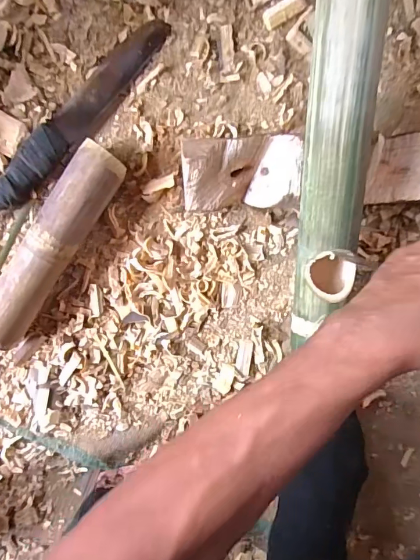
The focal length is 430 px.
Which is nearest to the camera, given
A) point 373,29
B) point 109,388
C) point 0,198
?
point 373,29

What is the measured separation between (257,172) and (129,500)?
0.348m

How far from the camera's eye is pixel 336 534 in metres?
0.418

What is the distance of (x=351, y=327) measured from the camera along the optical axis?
10.77 inches

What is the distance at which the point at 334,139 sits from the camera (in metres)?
0.390

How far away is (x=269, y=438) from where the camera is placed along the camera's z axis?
246 mm

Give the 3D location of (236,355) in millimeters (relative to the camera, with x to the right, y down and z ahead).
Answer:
(31, 89, 505)

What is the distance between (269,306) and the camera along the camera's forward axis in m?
0.504

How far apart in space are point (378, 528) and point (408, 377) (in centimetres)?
20.3

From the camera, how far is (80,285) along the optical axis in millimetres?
477

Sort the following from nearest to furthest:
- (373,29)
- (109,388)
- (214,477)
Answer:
(214,477) < (373,29) < (109,388)

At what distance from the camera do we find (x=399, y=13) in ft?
1.575

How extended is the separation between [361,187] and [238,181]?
124 millimetres

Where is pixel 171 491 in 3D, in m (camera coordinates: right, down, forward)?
(-0.022, 0.119, 0.234)

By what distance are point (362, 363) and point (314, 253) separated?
180 millimetres

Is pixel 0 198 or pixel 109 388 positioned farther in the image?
pixel 109 388

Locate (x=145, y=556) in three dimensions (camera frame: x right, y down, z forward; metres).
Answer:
(-0.033, 0.143, 0.213)

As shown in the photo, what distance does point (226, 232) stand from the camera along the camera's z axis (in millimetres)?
482

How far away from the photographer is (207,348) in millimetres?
503

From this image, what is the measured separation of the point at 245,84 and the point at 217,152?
9.7 centimetres

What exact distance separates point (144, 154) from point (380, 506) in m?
0.521

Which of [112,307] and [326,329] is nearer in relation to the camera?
[326,329]

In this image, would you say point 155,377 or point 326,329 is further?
point 155,377
